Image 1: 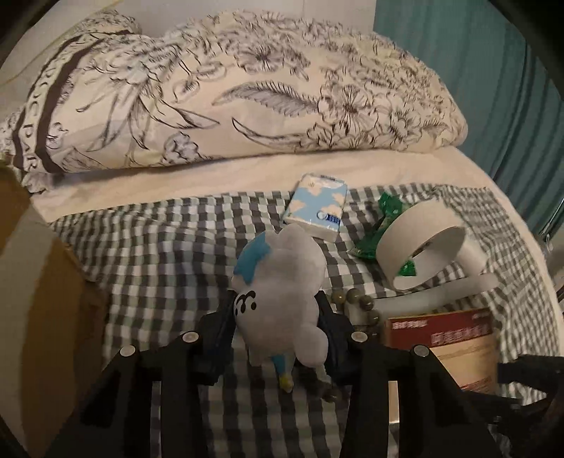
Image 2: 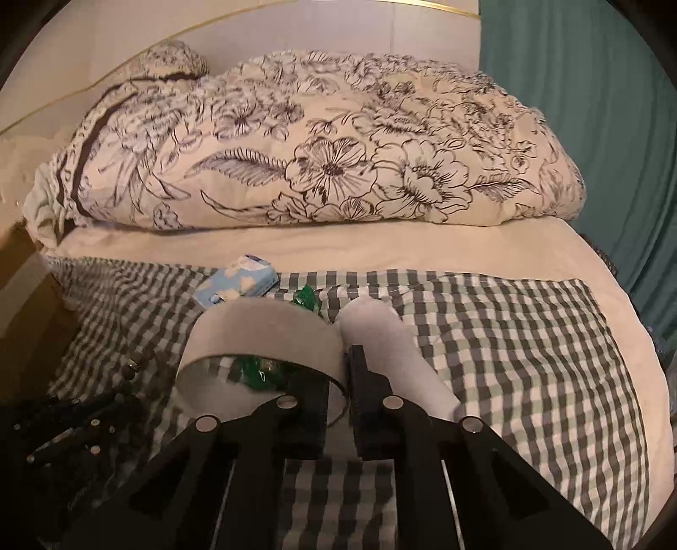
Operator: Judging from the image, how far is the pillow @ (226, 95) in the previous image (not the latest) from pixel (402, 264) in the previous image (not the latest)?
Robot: About 25.3cm
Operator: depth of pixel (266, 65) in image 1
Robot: About 21.5cm
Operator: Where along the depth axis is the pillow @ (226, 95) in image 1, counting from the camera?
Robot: About 21.2cm
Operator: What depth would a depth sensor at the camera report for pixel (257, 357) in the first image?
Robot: About 10.1cm
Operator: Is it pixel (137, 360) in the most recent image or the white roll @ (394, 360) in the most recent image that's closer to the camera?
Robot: The white roll @ (394, 360) in the most recent image
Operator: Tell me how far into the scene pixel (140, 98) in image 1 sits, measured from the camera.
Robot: About 18.4cm
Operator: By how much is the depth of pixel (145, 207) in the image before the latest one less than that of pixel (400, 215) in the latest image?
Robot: 9.9cm
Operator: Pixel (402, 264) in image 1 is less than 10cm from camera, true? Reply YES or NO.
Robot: NO
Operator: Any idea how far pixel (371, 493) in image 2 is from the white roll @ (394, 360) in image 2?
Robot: About 8.5cm
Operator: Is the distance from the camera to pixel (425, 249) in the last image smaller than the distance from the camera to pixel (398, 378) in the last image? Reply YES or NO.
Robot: NO
